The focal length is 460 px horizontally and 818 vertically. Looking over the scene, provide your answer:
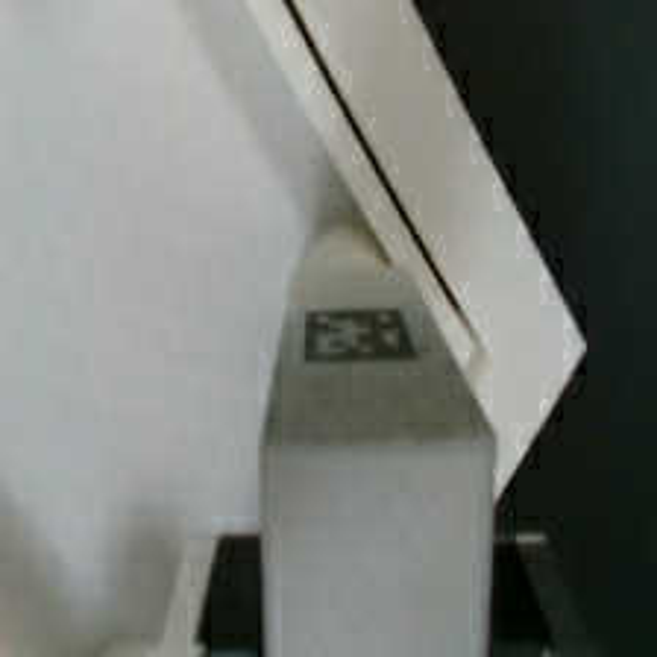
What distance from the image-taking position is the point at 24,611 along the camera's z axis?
163 mm

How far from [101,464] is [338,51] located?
0.110 m

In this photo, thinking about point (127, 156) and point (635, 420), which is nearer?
point (127, 156)

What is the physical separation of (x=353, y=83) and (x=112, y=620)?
13.4 centimetres

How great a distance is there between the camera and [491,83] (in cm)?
14.5

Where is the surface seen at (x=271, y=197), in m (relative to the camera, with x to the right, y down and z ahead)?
(-0.020, -0.022, 0.146)

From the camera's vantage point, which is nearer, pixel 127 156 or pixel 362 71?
pixel 362 71

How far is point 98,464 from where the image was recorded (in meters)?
0.157

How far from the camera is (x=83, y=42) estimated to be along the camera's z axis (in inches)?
5.38

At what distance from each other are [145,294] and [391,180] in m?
0.082

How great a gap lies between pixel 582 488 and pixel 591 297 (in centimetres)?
4.0

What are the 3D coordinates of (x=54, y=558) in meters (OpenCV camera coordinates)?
(-0.096, 0.046, 0.161)

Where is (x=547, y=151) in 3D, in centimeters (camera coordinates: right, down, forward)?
(6.8, -3.1, 14.9)

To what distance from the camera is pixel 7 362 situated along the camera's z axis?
0.493ft

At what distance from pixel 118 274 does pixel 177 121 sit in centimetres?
3.4

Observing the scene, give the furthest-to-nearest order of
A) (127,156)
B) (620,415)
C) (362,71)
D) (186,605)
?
(620,415) > (127,156) > (362,71) > (186,605)

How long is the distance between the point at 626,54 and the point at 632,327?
0.169 ft

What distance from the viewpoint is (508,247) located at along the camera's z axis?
127mm

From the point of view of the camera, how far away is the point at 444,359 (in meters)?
0.073

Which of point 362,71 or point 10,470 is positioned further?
point 10,470

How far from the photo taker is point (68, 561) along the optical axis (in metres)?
0.161

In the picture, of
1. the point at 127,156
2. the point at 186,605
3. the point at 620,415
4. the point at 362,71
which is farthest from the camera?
the point at 620,415

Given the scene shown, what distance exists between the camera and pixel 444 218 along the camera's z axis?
12.5cm
